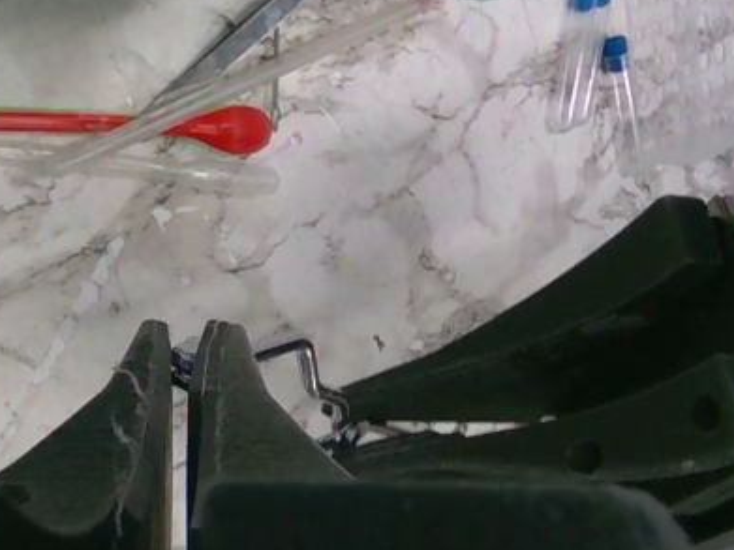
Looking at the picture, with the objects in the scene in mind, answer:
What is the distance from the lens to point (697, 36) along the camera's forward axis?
547mm

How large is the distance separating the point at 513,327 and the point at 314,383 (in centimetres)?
13.6

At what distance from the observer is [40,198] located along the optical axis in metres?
0.260

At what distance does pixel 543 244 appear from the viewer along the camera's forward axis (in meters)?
0.463

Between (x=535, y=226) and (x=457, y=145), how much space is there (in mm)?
80

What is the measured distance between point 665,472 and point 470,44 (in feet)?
0.844

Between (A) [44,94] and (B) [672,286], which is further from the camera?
(A) [44,94]

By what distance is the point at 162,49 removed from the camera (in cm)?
28.5

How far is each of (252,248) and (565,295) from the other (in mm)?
141

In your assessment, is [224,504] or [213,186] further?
[213,186]

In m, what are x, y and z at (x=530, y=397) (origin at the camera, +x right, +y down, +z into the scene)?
(0.045, 0.035, 0.244)

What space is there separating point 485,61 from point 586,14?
0.087m

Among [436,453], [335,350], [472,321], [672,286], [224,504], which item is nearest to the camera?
[224,504]

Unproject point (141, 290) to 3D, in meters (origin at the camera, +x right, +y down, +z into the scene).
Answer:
(-0.083, 0.006, 0.293)

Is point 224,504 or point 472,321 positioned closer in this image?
point 224,504

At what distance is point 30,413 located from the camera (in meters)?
0.269

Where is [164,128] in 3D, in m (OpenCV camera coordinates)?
(-0.070, -0.051, 0.274)

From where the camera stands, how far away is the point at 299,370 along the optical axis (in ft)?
1.154

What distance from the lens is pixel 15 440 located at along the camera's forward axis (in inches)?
10.48

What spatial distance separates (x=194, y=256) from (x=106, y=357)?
0.051 m

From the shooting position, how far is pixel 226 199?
1.028 ft

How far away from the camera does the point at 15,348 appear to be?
262 millimetres

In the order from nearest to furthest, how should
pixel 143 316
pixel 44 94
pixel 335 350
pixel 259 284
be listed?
pixel 44 94, pixel 143 316, pixel 259 284, pixel 335 350
